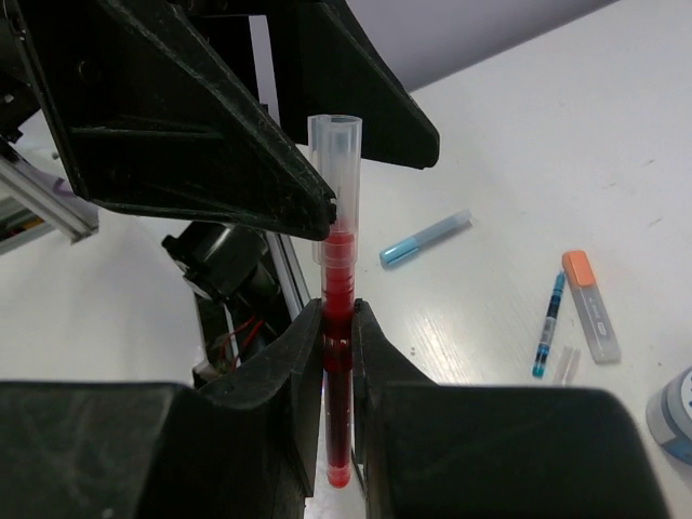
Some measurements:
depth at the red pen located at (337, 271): 119 mm
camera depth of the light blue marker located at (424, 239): 496 mm
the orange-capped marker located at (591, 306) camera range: 407 mm
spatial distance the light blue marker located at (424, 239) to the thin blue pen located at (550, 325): 164 mm
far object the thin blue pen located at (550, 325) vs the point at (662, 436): the thin blue pen located at (550, 325)
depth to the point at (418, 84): 716 mm
